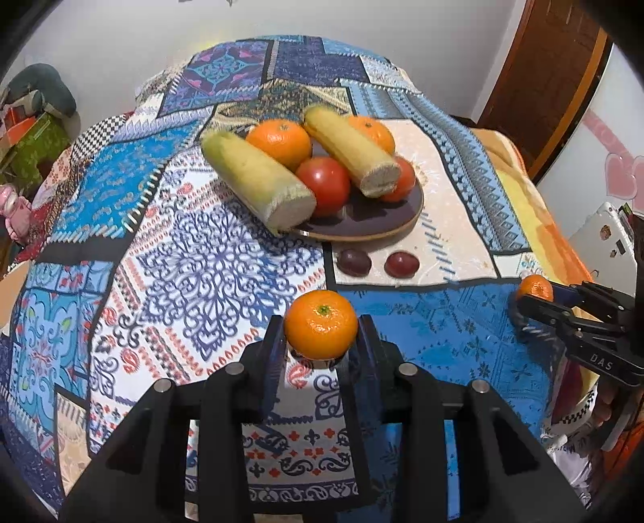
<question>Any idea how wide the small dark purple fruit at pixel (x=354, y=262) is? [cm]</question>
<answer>Around 2.4 cm, I'd say.</answer>
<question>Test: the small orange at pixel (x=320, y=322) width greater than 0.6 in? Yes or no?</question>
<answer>Yes.</answer>
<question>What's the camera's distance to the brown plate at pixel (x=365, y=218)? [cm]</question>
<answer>21.0 cm or so.</answer>
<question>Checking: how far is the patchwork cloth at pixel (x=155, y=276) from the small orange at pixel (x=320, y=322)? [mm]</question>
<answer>The distance is about 131 mm.</answer>
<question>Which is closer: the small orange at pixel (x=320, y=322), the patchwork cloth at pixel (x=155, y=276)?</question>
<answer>The small orange is nearer the lens.</answer>
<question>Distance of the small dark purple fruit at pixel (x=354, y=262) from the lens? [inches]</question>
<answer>Looks like 6.8 in.</answer>
